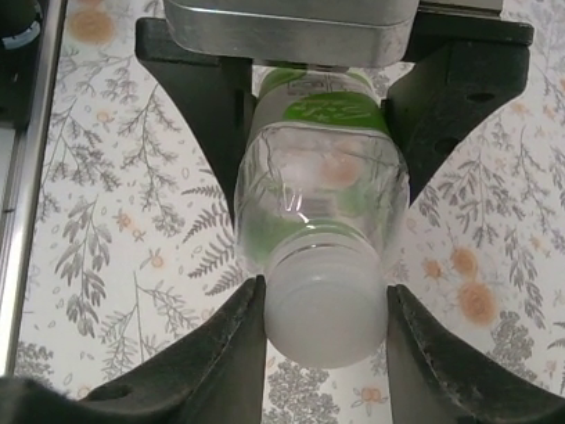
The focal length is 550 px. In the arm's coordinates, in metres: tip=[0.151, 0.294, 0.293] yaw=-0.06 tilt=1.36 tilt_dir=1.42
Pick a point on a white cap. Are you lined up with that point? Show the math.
White cap: pixel (324, 311)
Where the gripper would land, going straight down: (328, 295)
Offset right in the image ≈ -0.005 m
Offset up in the image ≈ -0.007 m
Image right, in the arm's axes = (cos(yaw), sin(yaw)) = (cos(-0.06), sin(-0.06)) = (0.998, -0.060)
Image up, in the arm's axes = (-sin(yaw), cos(yaw)) = (0.060, 0.998)
Move = offset right * image right + offset up * image up = -0.005 * (0.998, -0.060) + (-0.007) * (0.060, 0.998) = (-0.005, -0.007) m
Target = tip + move = (0.151, 0.294) + (-0.005, -0.007) = (0.146, 0.287) m
Length of the move = sqrt((-0.005)^2 + (-0.007)^2) = 0.009 m
Lined up (within 0.02 m)? 0.009 < 0.02, so yes
